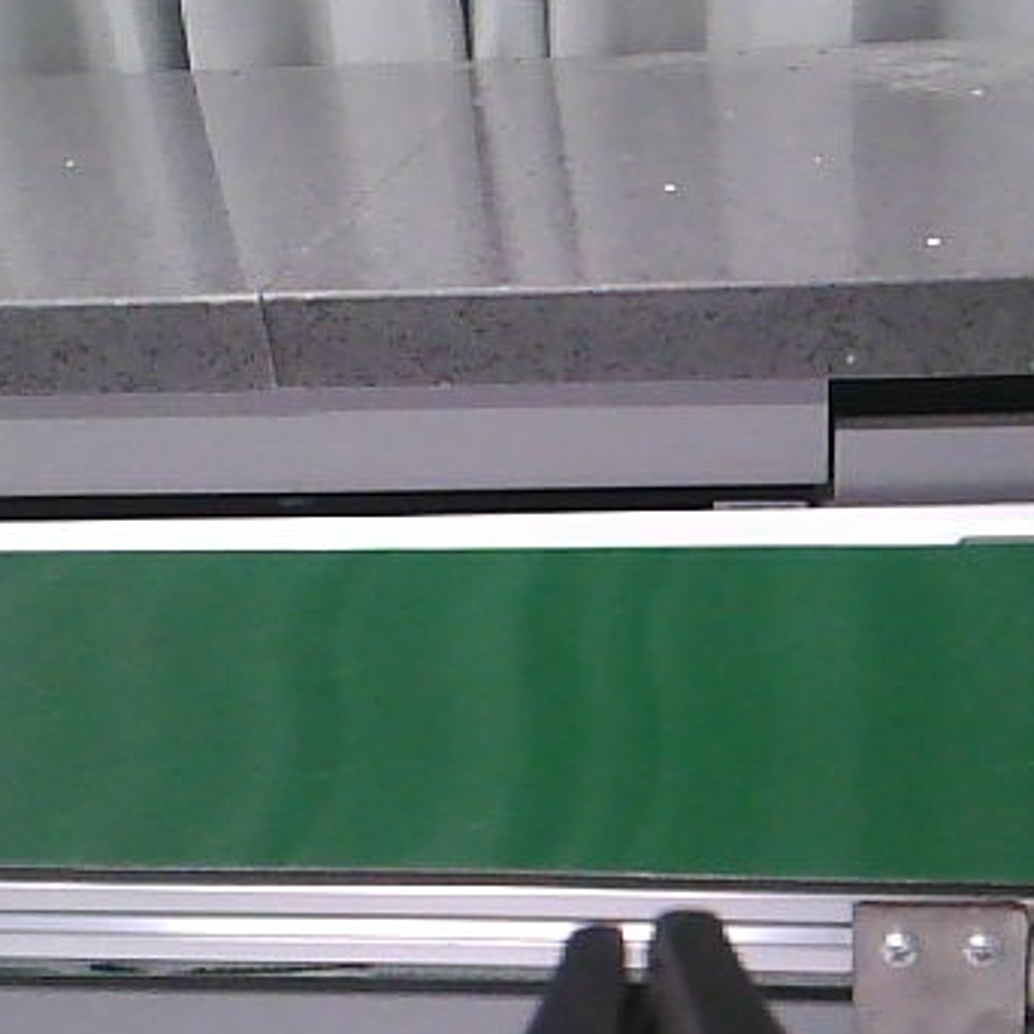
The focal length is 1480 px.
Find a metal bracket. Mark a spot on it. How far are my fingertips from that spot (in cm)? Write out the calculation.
Where the fingertips would meet: pixel (661, 1032), depth ≈ 11.7 cm
Metal bracket: pixel (938, 965), depth ≈ 28.7 cm
Ahead = object depth − fingertip depth = 28.7 − 11.7 = 17.0 cm
Right of the fingertips ≈ 5.5 cm
Down from the fingertips ≈ 3.3 cm
Distance = √(ahead² + right² + down²) = √(17.0² + 5.5² + 3.3²) = 18.2 cm
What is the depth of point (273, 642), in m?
0.387
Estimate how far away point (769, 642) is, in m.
0.370
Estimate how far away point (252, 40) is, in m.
1.054
